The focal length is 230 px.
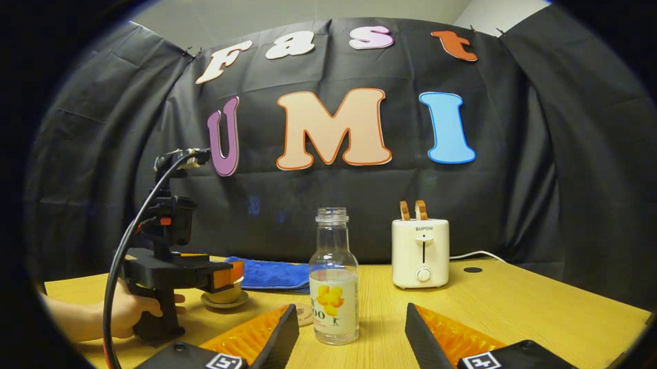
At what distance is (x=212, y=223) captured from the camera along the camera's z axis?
2.481 feet

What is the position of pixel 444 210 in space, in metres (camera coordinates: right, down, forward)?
(0.348, 0.080, 0.595)

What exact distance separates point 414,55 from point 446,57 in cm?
13.9

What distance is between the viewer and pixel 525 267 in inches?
18.73

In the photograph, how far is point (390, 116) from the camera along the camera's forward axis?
0.672 meters

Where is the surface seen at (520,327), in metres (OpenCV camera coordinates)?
(0.264, 0.217, 0.152)

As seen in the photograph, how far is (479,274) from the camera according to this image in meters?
0.417

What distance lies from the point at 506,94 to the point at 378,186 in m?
0.670

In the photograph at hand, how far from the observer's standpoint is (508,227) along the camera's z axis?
529mm

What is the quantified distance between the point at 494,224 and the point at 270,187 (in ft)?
2.493

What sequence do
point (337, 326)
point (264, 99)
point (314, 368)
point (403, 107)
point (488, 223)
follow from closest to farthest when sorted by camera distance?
point (314, 368) < point (337, 326) < point (488, 223) < point (403, 107) < point (264, 99)

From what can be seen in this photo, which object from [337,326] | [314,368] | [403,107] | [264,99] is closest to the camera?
[314,368]

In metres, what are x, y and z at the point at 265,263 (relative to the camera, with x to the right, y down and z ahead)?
(-0.188, 0.251, 0.576)

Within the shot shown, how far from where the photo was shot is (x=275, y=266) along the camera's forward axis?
0.534 m

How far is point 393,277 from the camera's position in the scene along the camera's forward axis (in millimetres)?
430

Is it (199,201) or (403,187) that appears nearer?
(403,187)

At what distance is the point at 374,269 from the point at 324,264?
43.6cm

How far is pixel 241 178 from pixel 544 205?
1092 millimetres

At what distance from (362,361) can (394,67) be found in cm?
93.7

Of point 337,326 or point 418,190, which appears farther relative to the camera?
point 418,190

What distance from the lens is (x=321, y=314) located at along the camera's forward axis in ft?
0.717

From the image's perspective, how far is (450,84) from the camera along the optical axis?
64.7 cm

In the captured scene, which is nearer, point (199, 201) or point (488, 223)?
point (488, 223)
